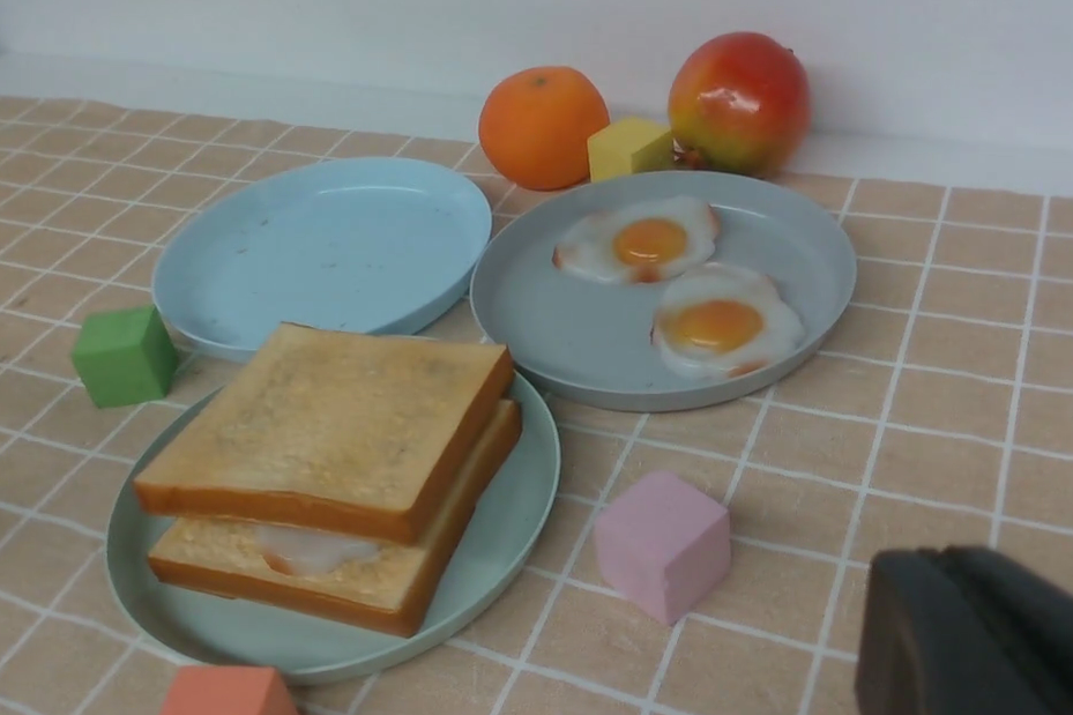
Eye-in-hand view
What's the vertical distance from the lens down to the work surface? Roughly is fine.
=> approximately 13in
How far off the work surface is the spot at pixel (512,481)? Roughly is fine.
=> approximately 0in
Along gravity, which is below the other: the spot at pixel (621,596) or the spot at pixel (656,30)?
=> the spot at pixel (621,596)
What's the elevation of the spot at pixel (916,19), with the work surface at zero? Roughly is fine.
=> approximately 3in
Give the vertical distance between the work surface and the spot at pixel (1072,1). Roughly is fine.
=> approximately 3in
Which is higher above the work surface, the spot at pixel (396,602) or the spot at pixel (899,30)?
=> the spot at pixel (899,30)
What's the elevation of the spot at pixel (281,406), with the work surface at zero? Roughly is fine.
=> approximately 2in
